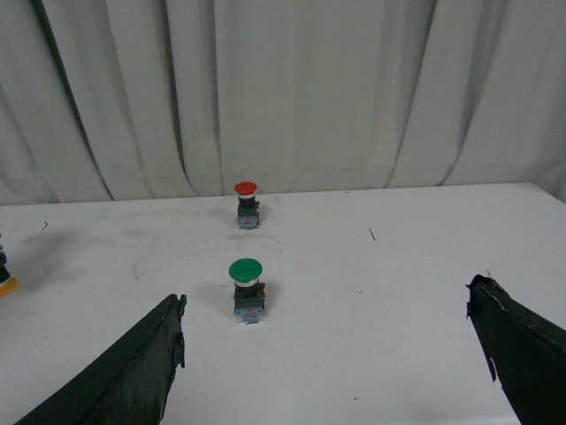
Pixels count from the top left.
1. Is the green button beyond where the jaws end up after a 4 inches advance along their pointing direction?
Yes
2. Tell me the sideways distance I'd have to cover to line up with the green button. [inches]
left: 2.1
